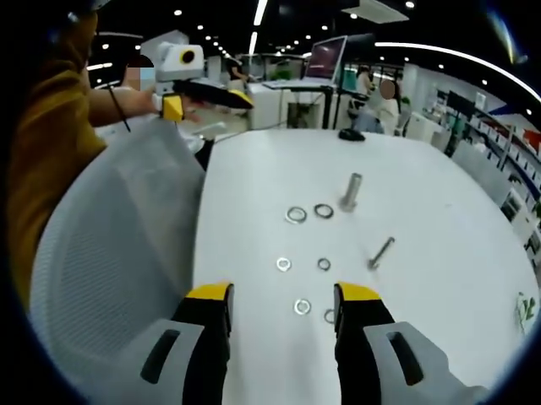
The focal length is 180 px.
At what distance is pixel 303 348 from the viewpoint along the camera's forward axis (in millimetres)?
140

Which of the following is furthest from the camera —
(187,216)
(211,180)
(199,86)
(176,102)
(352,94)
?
(352,94)

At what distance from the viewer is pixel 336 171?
1.292 ft

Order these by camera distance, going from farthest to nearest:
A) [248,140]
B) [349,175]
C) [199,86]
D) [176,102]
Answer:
[248,140]
[349,175]
[199,86]
[176,102]

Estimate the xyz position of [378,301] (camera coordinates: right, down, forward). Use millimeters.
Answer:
(55, 52, 76)

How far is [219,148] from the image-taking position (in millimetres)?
474

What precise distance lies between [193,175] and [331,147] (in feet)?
1.281

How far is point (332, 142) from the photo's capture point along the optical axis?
0.533m

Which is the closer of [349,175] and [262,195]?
[262,195]

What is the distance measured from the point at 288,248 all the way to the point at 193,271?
13.1 centimetres

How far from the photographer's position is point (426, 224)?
0.894ft

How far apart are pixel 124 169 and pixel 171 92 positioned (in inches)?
5.23

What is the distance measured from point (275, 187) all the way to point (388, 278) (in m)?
0.251

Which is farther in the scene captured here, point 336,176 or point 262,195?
point 336,176

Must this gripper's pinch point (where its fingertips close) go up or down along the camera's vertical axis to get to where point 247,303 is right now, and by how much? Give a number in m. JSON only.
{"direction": "down", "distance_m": 0.048}

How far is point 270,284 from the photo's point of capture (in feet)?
0.650

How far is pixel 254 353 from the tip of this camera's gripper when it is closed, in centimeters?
9.3

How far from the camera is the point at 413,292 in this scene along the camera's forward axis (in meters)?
0.175

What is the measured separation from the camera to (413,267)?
20.4 centimetres

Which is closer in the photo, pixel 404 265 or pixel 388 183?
pixel 404 265

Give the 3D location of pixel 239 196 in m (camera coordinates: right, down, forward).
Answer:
(-0.067, -0.018, 0.319)

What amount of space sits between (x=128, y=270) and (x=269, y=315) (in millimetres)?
178

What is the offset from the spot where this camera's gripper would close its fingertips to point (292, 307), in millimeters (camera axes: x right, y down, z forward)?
(13, 52, 52)

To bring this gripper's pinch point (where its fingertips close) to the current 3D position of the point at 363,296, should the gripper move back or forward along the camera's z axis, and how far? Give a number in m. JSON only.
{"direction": "back", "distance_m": 0.041}

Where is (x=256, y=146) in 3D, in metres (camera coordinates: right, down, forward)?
(-0.057, -0.168, 0.483)

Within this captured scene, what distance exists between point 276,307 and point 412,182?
457 mm

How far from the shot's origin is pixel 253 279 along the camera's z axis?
7.95 inches
